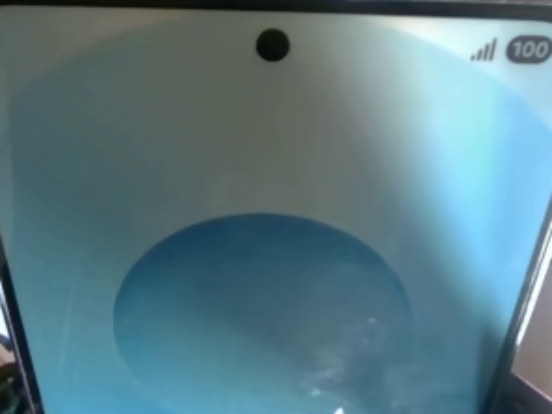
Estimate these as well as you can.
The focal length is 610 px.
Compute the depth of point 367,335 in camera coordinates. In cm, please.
Roughly 8.3 centimetres
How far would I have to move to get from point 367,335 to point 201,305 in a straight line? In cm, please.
Roughly 2.3 centimetres
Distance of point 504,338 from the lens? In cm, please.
Roughly 8.3 centimetres
